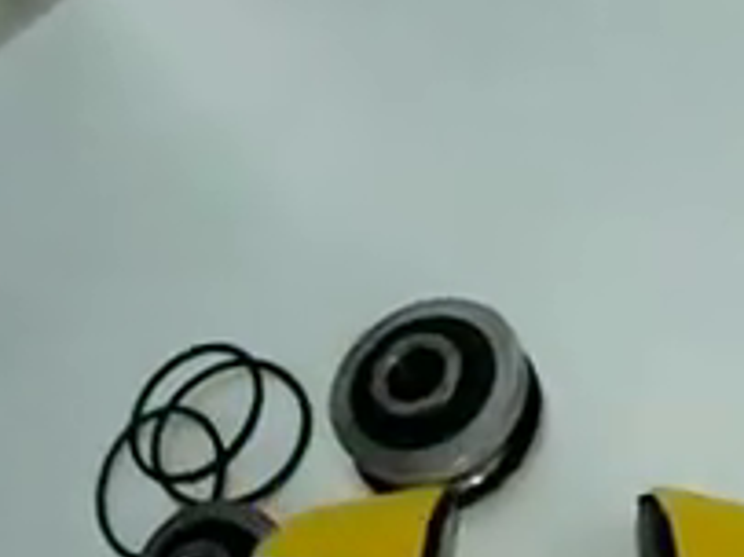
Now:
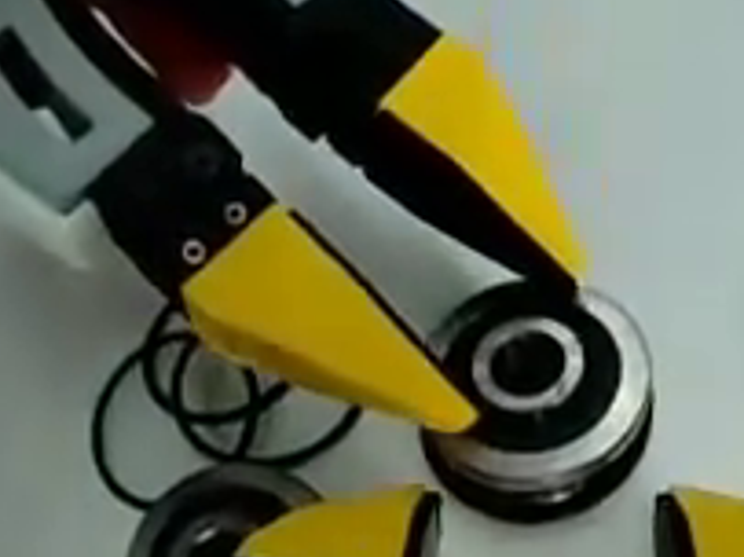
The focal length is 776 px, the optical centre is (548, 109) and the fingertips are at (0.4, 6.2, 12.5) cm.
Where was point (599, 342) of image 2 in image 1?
[474, 345]
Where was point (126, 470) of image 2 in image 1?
[123, 530]
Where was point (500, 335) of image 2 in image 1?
[391, 355]
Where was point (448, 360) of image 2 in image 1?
[354, 386]
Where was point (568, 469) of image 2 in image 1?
[463, 455]
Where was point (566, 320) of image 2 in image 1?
[445, 332]
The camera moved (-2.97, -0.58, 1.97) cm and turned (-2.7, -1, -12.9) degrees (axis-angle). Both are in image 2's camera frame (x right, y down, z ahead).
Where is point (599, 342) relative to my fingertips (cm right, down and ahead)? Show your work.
Match in image 1: (474, 345)
Lens distortion: small
With the camera's turn undone = (474, 345) rotated by (2.7, 1, 12.9) degrees = (442, 285)
Shift in x = 442 - 599 = -157 px
Pixels from centre = 442 - 548 = -106 px
Depth = (focal length · move right - pixels from centre · move ahead) / shift = (776 · (-2.97) - (-106) · 1.97) / (-157) = (-2304.72 - (-208.82)) / (-157) = -2095.9 / (-157) = 13.3 cm
Right of the camera = (x - centre x) · depth / focal length = (599 - 548) · 13.3 / 776 = 0.9 cm
Down from the camera = (y - centre y) · depth / focal length = (342 - 109) · 13.3 / 776 = 4.0 cm
Offset = (right, down, depth) - fingertips = (0.9, 4.0, 13.3) - (0.4, 6.2, 12.5) = (0.5, -2.2, 0.8) cm
Between the fingers? no
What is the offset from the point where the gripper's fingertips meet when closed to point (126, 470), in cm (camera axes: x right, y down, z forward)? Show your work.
Match in image 1: (123, 530)
Lens distortion: too large to triangulate
Depth ≈ 13.6 cm
Right of the camera ≈ -9.1 cm
Down from the camera ≈ 7.8 cm
Offset = (right, down, depth) - fingertips = (-9.1, 7.8, 13.6) - (0.4, 6.2, 12.5) = (-9.5, 1.6, 1.1) cm
Between the fingers? no
